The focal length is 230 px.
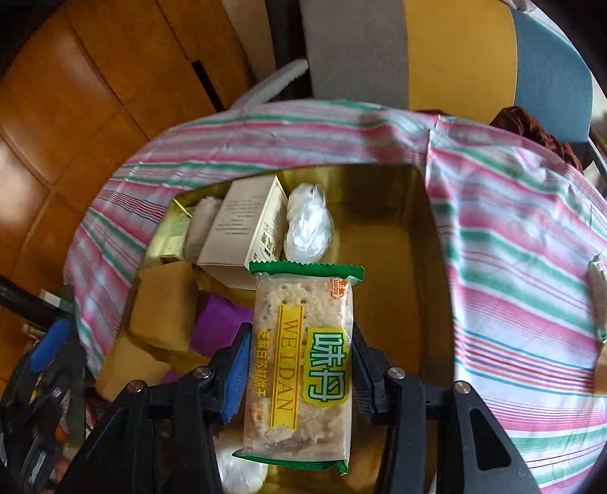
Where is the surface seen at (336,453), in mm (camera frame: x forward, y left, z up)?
(76, -17, -81)

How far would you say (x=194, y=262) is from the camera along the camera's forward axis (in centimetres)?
22.6

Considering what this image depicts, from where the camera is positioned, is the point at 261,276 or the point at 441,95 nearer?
the point at 261,276

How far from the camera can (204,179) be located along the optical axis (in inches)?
13.37

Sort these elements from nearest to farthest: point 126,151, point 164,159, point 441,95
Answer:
1. point 164,159
2. point 441,95
3. point 126,151

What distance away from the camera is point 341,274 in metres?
0.116

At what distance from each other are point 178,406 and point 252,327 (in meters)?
0.054

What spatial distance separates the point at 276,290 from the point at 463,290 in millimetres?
164

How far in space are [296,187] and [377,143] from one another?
0.483ft

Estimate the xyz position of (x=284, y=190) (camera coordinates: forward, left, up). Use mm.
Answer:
(227, 14, 76)

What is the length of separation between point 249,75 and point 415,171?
1308mm

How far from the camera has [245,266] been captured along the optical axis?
173 millimetres

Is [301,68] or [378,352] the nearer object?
[378,352]

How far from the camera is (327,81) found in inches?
26.46

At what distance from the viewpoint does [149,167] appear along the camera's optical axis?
1.503 ft

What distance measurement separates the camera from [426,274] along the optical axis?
6.67 inches

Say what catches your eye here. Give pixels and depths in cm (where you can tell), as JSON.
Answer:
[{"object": "gold tin tray", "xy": [379, 236], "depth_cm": 20.9}, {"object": "yellow block", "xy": [601, 376]}, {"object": "green-edged cracker packet", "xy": [304, 365], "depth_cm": 9.6}]

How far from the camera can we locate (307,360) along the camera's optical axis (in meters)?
0.097
